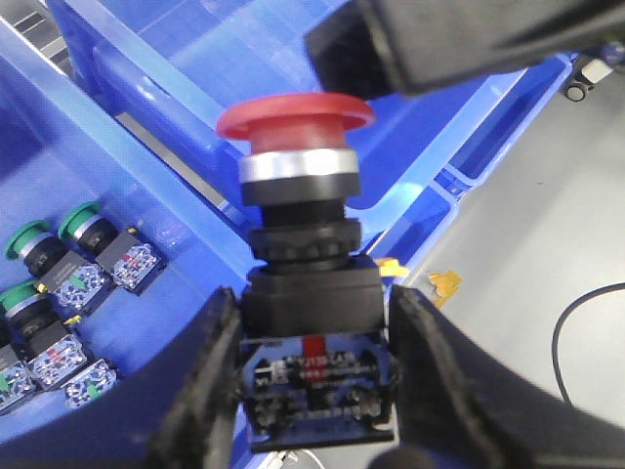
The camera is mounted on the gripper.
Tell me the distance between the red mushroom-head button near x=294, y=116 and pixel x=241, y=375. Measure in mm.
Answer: 56 millimetres
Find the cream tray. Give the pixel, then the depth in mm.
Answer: Can't see any cream tray
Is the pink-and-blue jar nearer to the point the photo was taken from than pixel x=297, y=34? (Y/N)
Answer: Not found
